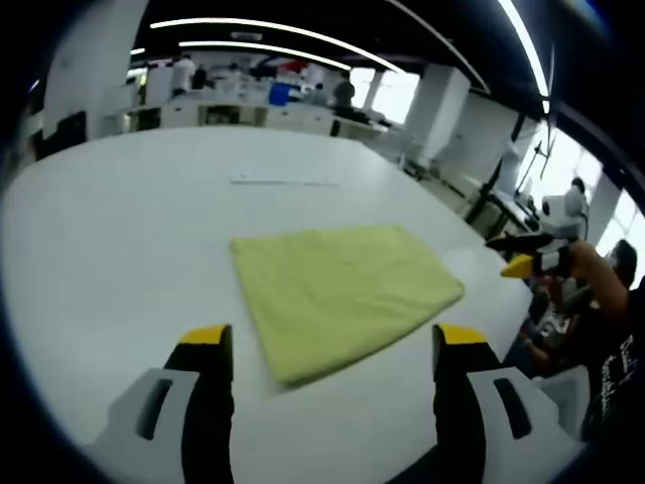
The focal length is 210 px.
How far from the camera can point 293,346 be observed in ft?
0.664

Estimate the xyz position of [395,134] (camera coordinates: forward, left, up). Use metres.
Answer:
(2.375, -0.808, 1.278)

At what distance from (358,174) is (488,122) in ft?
15.261

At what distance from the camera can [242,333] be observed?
0.199 m

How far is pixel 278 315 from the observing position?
22.8 cm

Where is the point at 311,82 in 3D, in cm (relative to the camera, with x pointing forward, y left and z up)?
(486.4, 52.5, 434.2)

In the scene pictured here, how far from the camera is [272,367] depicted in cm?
17.8

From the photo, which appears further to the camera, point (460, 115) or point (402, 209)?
point (460, 115)

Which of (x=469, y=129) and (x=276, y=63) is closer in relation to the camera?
(x=469, y=129)

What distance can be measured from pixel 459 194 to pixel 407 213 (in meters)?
4.454

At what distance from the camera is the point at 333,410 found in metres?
0.157

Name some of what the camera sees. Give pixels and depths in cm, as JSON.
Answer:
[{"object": "yellow-green garment", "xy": [344, 290], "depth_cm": 28.6}, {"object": "thin pale strip", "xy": [284, 183], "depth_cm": 49.6}]

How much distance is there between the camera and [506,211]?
1.976ft

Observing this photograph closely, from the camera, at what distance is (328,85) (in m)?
4.842

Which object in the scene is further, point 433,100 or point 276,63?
point 276,63

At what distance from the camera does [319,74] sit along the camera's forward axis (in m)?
4.812

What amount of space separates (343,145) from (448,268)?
807 millimetres

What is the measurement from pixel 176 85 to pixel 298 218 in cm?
437.6
